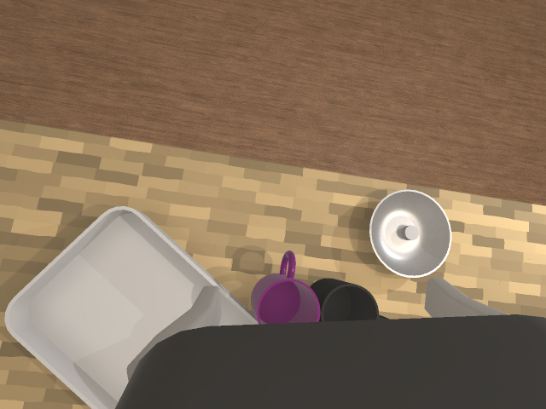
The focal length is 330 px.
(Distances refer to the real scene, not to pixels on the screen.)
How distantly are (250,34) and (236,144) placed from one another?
1.677 feet

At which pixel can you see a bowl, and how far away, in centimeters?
(415, 250), 55.0 centimeters

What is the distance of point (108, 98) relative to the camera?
131.4cm

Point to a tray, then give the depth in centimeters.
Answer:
(110,303), 47.2 centimeters

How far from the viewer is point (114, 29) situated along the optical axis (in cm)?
135.8

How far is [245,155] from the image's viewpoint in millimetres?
1362

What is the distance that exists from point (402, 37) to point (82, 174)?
1.584 metres

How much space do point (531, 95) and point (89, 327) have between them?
2049 mm

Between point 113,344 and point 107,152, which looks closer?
point 113,344

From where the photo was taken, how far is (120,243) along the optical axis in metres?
0.486

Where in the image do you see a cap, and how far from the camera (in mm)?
(409, 233), 539 mm

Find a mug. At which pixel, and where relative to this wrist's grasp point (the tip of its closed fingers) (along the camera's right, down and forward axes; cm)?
[284,296], offset (-0.4, 10.4, 36.7)

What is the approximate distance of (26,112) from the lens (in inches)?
49.68

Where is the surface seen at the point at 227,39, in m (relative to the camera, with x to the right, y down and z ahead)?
(-0.200, -0.722, 1.423)

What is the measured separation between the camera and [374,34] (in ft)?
5.027

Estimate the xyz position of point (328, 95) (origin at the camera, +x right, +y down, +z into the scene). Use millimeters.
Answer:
(246, -490, 1455)

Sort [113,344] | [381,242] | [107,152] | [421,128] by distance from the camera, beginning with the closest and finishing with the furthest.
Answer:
[113,344] → [107,152] → [381,242] → [421,128]

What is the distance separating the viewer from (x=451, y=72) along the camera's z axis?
156.5cm

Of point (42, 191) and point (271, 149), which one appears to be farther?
point (271, 149)

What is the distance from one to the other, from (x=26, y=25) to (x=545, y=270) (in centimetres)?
184.9

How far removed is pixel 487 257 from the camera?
22.49 inches
